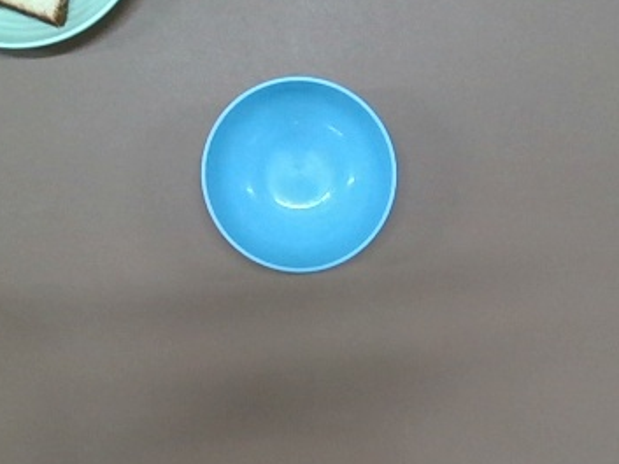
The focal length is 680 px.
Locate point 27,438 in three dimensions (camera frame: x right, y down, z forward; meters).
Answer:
(-0.234, 0.172, 0.552)

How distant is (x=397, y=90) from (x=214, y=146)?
0.480ft

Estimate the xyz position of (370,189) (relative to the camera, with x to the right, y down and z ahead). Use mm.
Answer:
(44, -29, 491)

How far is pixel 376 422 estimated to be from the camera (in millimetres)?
559

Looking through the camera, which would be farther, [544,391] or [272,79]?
[544,391]

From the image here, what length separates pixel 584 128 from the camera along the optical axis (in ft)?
1.734

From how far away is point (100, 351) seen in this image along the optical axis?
0.543 m

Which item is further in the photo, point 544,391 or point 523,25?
point 544,391

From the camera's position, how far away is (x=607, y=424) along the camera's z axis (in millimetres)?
565

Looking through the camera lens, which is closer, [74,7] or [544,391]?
[74,7]

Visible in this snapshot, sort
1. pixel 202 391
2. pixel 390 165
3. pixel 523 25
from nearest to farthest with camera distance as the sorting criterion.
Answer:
pixel 390 165 → pixel 523 25 → pixel 202 391

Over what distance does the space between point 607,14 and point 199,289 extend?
37.4 cm

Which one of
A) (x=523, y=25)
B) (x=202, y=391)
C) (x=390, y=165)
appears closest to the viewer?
(x=390, y=165)

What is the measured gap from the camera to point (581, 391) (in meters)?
0.560

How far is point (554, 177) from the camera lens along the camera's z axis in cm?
53.4

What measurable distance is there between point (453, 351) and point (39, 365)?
13.26 inches

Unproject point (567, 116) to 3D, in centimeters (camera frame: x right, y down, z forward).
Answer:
(19.8, -8.8, 52.7)

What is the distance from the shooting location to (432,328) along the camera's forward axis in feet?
1.799

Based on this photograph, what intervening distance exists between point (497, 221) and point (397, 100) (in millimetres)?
123

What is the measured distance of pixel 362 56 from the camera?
51.7 cm

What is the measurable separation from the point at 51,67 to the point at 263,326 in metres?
0.251

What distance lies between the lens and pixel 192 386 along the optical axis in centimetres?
54.9

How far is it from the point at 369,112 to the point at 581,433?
1.091 ft
